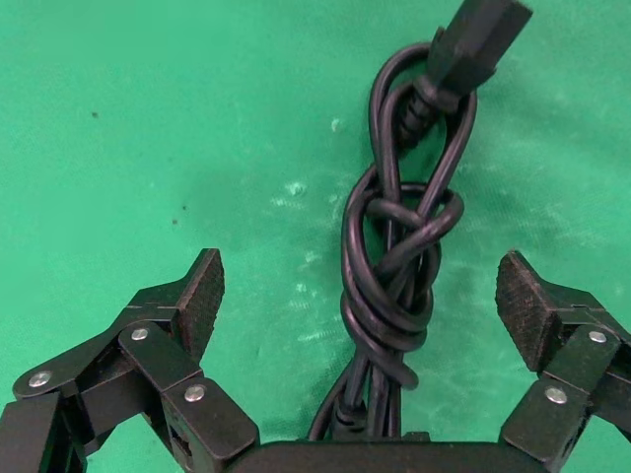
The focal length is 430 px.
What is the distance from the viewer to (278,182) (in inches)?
7.21

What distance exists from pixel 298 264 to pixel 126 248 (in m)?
0.07

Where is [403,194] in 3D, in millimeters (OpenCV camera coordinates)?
(35, -16, 168)

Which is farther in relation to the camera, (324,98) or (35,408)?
(324,98)

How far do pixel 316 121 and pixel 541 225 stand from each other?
10.6 centimetres

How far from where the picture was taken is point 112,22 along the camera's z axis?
0.18 m

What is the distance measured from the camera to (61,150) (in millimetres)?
187

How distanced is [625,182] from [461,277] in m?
0.08

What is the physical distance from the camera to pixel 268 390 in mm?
198

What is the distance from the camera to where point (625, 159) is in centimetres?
17.5

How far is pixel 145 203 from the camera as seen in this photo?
188mm

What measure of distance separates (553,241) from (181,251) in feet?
0.53

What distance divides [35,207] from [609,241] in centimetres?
25.0

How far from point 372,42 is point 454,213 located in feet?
0.26

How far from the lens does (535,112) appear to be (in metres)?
0.17

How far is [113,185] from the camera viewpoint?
7.39 inches

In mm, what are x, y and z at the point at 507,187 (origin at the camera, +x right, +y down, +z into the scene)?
(82, -21, 180)

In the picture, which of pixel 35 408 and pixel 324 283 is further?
pixel 324 283

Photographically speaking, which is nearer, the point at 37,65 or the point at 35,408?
the point at 35,408

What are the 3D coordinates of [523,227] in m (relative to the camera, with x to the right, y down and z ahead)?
(0.090, -0.004, 0.182)

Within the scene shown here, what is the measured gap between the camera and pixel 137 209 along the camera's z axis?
188mm
